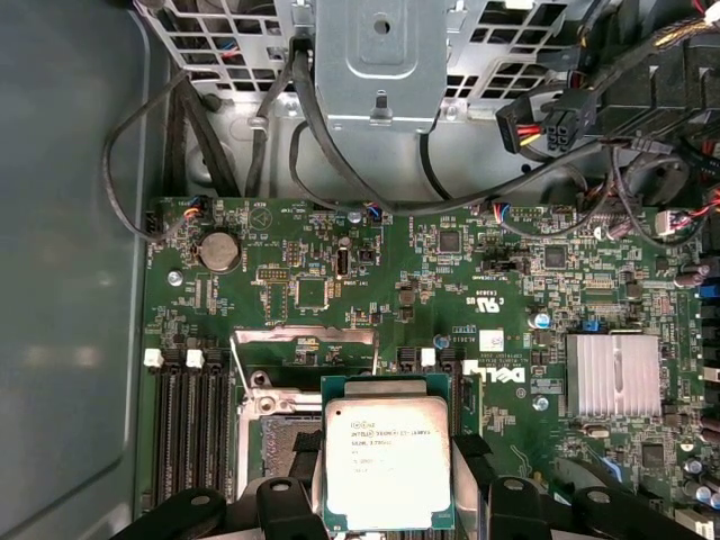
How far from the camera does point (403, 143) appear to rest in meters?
0.26

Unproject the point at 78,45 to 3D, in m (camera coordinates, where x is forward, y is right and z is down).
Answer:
(0.177, -0.114, -0.093)

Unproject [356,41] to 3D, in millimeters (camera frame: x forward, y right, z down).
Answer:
(164, -2, -87)

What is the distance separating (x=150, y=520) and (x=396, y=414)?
0.08 metres

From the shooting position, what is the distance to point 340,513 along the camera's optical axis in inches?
5.79

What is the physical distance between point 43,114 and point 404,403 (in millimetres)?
165

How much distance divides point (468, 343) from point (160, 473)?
17.3cm

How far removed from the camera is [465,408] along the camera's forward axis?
235 mm

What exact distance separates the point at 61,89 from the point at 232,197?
91 millimetres

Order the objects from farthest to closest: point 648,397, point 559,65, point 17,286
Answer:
point 648,397 > point 559,65 > point 17,286

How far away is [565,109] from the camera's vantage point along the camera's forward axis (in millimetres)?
159

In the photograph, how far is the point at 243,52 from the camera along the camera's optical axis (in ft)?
0.70

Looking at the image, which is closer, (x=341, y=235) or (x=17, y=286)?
(x=17, y=286)

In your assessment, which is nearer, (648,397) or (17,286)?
(17,286)

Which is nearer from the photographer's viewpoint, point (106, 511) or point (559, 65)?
point (559, 65)

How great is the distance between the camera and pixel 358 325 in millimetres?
237

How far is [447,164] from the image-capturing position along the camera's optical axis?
25.8 centimetres

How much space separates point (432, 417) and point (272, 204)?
0.473 feet

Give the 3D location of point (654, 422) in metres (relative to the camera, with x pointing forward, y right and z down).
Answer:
(0.239, 0.159, 0.079)

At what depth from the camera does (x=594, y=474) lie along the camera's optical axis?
0.19 metres

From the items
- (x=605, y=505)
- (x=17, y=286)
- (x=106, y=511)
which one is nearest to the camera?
(x=605, y=505)

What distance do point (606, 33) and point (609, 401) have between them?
0.17 m

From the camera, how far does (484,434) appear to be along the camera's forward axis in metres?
0.23
